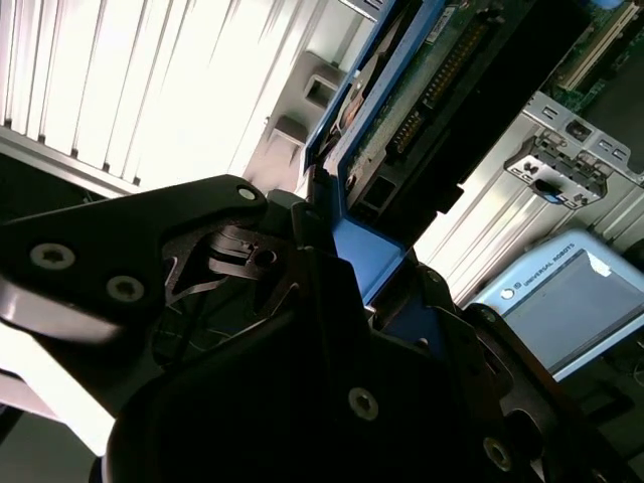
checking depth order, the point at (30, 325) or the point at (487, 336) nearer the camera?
the point at (30, 325)
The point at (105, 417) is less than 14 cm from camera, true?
yes
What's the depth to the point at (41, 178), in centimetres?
about 142.6 cm
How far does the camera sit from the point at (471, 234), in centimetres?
about 53.5 cm
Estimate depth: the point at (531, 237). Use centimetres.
about 53.4 cm
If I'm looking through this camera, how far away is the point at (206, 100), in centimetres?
about 45.2 cm
